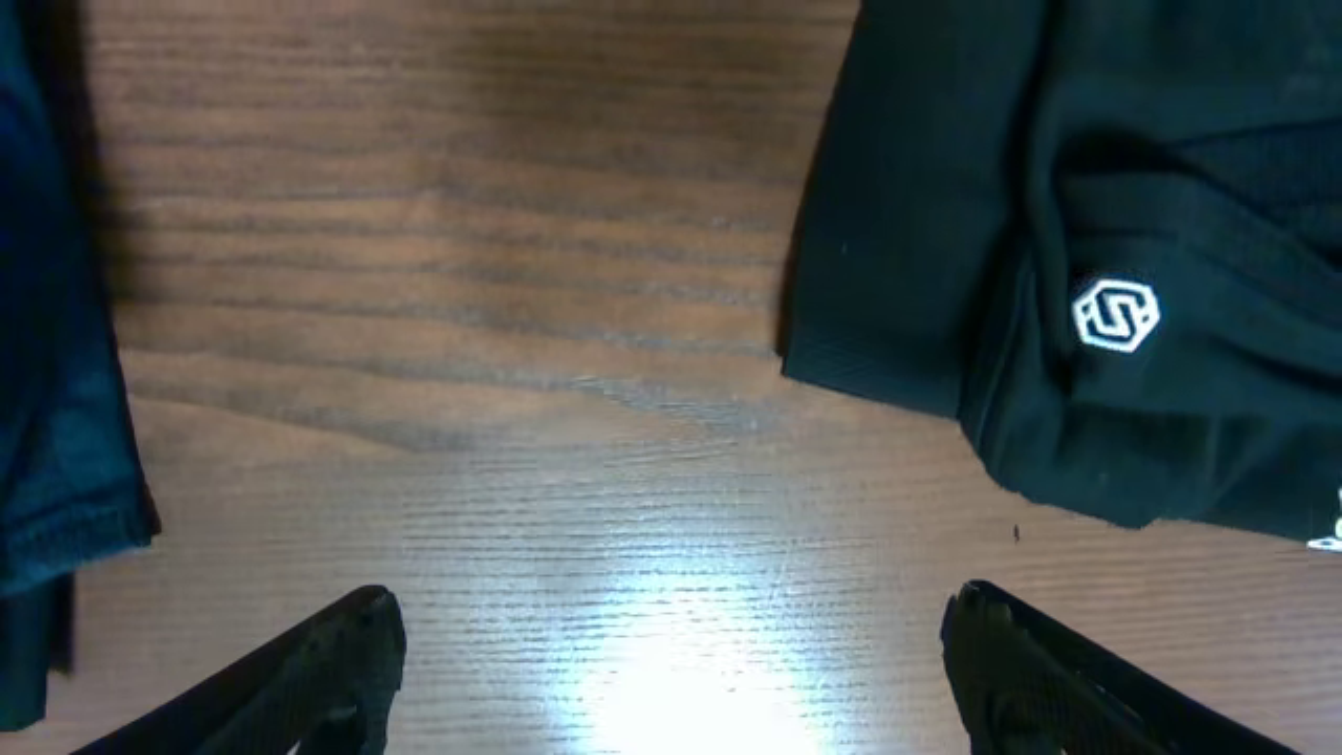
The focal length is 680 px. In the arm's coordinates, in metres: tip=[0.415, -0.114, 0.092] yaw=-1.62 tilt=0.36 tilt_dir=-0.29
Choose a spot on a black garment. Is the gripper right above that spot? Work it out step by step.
Black garment: at (1083, 145)
Spot straight below the gripper: (642, 459)
Offset right in the image ~ 0.114 m
Offset up in the image ~ 0.086 m
Image right, in the arm's axes = (cos(yaw), sin(yaw)) = (cos(-1.62), sin(-1.62)) = (-0.049, -0.999)
Image up, in the arm's axes = (-sin(yaw), cos(yaw)) = (0.999, -0.049)
Move = offset right * image right + offset up * image up = 0.114 * (-0.049, -0.999) + 0.086 * (0.999, -0.049) = (0.080, -0.118) m
Target = tip + move = (0.415, -0.114) + (0.080, -0.118) = (0.495, -0.232) m
Length of the move = sqrt(0.080**2 + (-0.118)**2) = 0.143 m
Lined up (within 0.02 m)? 0.143 >= 0.02, so no
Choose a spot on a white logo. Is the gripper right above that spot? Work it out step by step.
White logo: at (1116, 311)
Spot straight below the gripper: (642, 459)
Offset right in the image ~ 0.111 m
Offset up in the image ~ 0.044 m
Image right, in the arm's axes = (cos(yaw), sin(yaw)) = (cos(-1.62), sin(-1.62)) = (-0.049, -0.999)
Image up, in the arm's axes = (-sin(yaw), cos(yaw)) = (0.999, -0.049)
Move = offset right * image right + offset up * image up = 0.111 * (-0.049, -0.999) + 0.044 * (0.999, -0.049) = (0.039, -0.113) m
Target = tip + move = (0.415, -0.114) + (0.039, -0.113) = (0.454, -0.227) m
Length of the move = sqrt(0.039**2 + (-0.113)**2) = 0.120 m
Lined up (within 0.02 m)? 0.120 >= 0.02, so no
